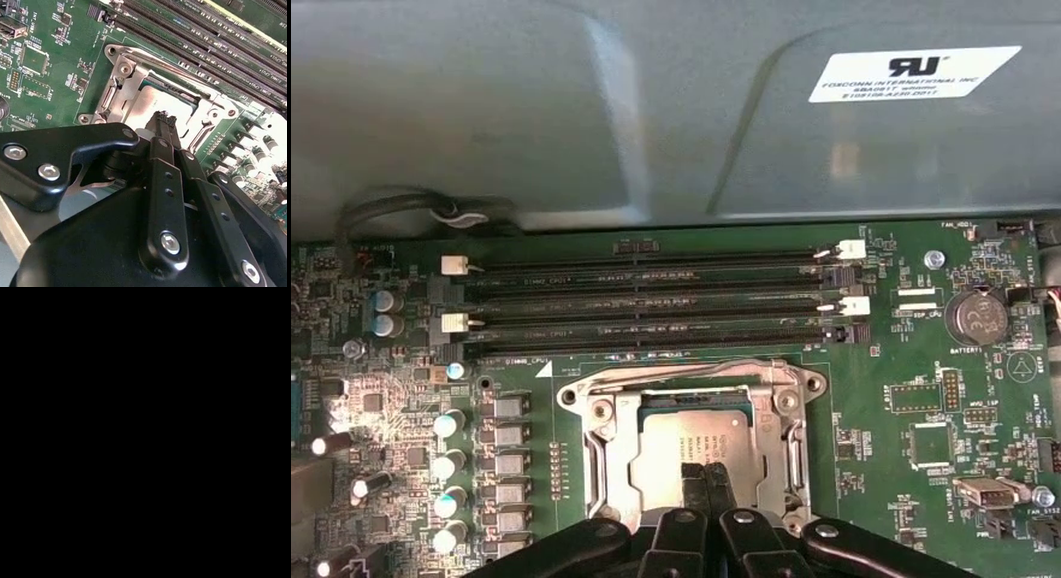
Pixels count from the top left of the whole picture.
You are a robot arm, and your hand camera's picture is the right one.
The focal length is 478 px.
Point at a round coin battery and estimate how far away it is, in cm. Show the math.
Pixel: (974, 314)
Opposite edges: (945, 319), (1008, 313)
Apparent size = √((1008 − 945)² + (319 − 313)²) = 63 px
Physical size ≈ 2.4 cm
Depth = focal length × physical size / apparent size = 478 × 2.4 / 63 = 18.2 cm
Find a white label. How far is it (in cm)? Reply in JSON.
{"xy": [914, 73], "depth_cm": 8.1}
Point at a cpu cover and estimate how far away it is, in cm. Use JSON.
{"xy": [766, 439], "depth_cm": 17.5}
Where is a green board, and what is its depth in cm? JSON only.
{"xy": [894, 362], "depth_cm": 18.6}
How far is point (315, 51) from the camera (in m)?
0.07
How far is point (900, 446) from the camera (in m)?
0.18
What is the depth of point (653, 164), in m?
0.12
